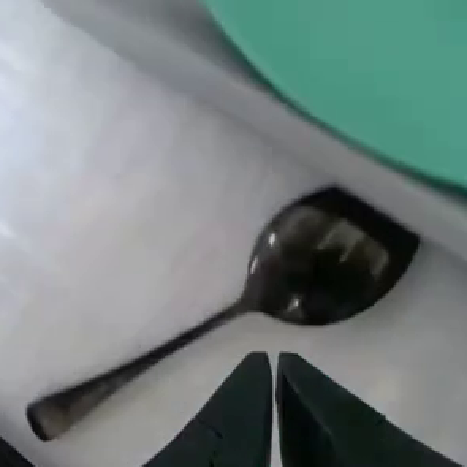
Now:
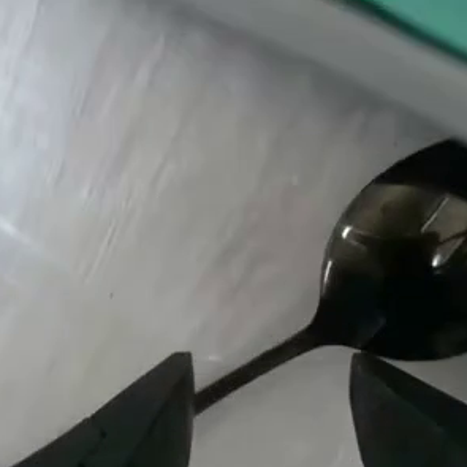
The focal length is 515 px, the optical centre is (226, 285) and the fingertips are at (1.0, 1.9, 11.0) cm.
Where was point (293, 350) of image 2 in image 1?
[231, 316]
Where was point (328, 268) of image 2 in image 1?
[253, 258]
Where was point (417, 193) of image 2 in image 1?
[321, 219]
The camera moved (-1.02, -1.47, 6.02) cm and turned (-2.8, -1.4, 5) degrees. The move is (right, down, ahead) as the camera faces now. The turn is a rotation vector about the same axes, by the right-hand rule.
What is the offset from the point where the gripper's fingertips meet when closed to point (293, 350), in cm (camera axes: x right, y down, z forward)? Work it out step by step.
Match in image 1: (231, 316)
Lens distortion: small
Without the rotation = (231, 316) rotated by (2.8, 1.4, -5) degrees = (245, 290)
Shift in y = 290 - 350 = -60 px
Pixels from centre = 290 - 285 = 5 px
Depth = (focal length * move down - pixels from centre * move ahead) / shift = (515 * (-1.47) - 5 * 6.02) / (-60) = (-757.05 - 30.1) / (-60) = -787.15 / (-60) = 13.1 cm
Right of the camera = (x - centre x) * depth / focal length = (293 - 226) * 13.1 / 515 = 1.7 cm
Down from the camera = (y - centre y) * depth / focal length = (350 - 285) * 13.1 / 515 = 1.7 cm
Offset = (right, down, depth) - fingertips = (1.7, 1.7, 13.1) - (1.0, 1.9, 11.0) = (0.7, -0.2, 2.1) cm
If I closed now, would that point be between the fingertips? no
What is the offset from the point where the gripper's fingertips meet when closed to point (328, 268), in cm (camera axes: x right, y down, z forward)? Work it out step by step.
Match in image 1: (253, 258)
Lens distortion: small
Without the rotation = (253, 258) rotated by (2.8, 1.4, -5) degrees = (262, 230)
Shift in x = 262 - 328 = -66 px
Pixels from centre = 262 - 226 = 36 px
Depth = (focal length * move right - pixels from centre * move ahead) / shift = (515 * (-1.02) - 36 * 6.02) / (-66) = (-525.3 - 216.72) / (-66) = -742.02 / (-66) = 11.2 cm
Right of the camera = (x - centre x) * depth / focal length = (328 - 226) * 11.2 / 515 = 2.2 cm
Down from the camera = (y - centre y) * depth / focal length = (268 - 285) * 11.2 / 515 = -0.4 cm
Offset = (right, down, depth) - fingertips = (2.2, -0.4, 11.2) - (1.0, 1.9, 11.0) = (1.2, -2.3, 0.2) cm
If I closed now, would that point be between the fingertips? no
